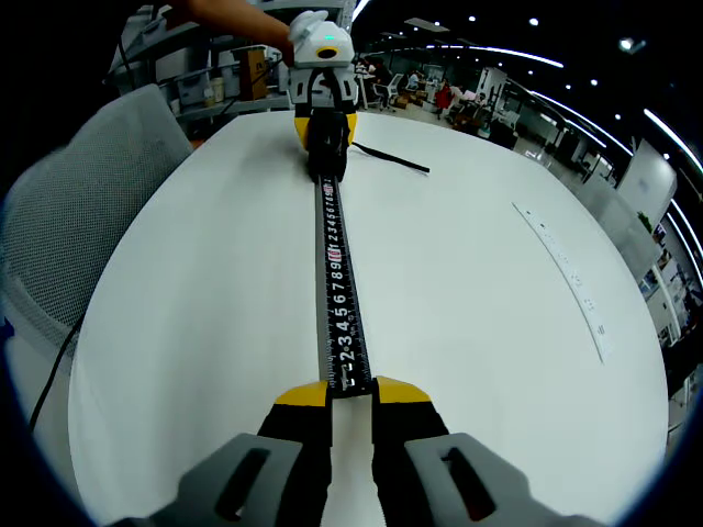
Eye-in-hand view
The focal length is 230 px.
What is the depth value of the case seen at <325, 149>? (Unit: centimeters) 24 centimeters
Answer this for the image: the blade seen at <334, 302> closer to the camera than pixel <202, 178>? yes
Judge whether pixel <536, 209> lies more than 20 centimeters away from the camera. yes
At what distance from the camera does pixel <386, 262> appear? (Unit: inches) 8 inches
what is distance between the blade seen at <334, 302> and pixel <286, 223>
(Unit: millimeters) 106 millimeters
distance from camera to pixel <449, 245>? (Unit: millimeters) 226 millimeters
